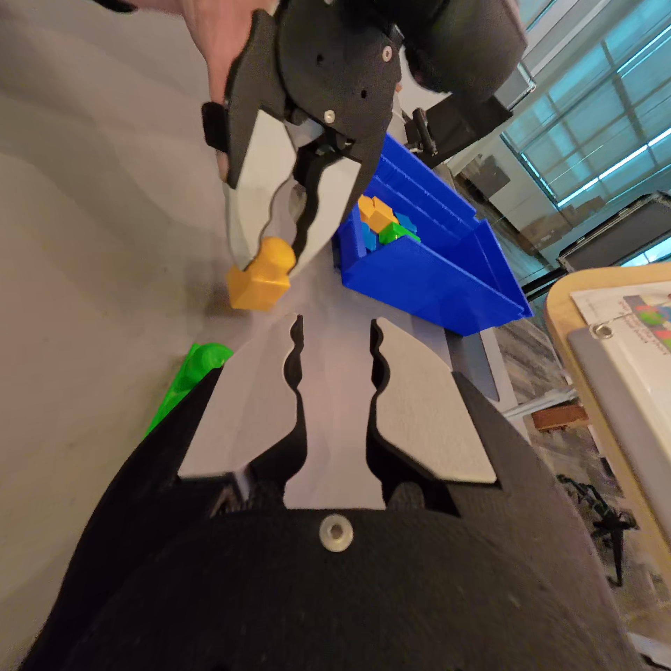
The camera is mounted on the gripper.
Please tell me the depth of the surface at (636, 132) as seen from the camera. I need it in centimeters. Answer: 424.0 centimeters
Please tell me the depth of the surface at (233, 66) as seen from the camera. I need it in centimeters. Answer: 13.0 centimeters
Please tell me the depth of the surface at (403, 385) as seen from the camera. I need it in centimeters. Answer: 8.8 centimeters
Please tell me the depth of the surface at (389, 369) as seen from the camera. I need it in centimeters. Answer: 9.4 centimeters
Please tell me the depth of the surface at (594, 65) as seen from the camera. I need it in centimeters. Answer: 367.1 centimeters
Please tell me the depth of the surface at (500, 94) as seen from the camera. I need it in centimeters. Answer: 143.3 centimeters
